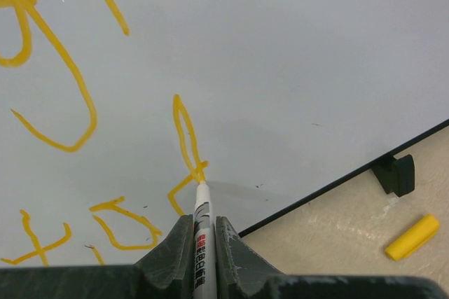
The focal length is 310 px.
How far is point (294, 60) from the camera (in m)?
0.164
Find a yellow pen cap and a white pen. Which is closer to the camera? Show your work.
Yellow pen cap: pixel (412, 237), depth ~ 21.8 cm
White pen: pixel (203, 231), depth ~ 11.5 cm
Compare the depths: 11.5 < 21.8
Closer: white pen
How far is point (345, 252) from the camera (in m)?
0.233
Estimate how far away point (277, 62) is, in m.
0.162
